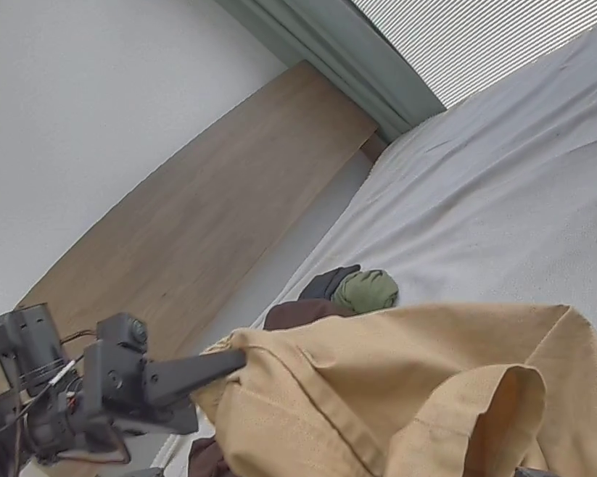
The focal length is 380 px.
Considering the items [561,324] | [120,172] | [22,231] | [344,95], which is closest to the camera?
[561,324]

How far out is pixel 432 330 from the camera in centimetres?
26.5

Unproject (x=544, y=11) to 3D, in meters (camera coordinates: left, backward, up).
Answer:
(-0.701, -0.894, 0.695)

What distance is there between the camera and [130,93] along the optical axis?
1120mm

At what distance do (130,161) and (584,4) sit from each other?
4.536 feet

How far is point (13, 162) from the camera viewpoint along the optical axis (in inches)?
35.45

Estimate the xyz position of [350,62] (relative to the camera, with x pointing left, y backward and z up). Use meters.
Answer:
(-0.174, -1.273, 0.623)

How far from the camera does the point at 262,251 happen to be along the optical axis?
107.8 centimetres

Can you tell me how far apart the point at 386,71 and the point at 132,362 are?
4.163 ft

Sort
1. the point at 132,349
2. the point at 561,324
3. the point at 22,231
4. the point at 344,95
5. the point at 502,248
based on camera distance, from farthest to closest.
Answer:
the point at 344,95
the point at 22,231
the point at 502,248
the point at 132,349
the point at 561,324

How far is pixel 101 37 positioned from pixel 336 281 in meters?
1.163

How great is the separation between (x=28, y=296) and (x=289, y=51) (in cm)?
119.4

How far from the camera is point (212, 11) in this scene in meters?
1.371

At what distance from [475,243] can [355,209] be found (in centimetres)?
62.8

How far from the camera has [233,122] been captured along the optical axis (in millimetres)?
1182

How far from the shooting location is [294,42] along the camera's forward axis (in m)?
1.336

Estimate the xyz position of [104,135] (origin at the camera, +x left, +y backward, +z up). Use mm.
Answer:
(570, -1044, 307)

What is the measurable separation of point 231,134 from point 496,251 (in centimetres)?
93.5

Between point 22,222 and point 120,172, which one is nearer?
point 22,222

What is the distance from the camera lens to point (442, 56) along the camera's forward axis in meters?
1.185

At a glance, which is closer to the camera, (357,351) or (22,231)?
(357,351)

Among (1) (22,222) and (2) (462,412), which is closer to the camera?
(2) (462,412)

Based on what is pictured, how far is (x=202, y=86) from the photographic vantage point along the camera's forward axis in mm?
1250
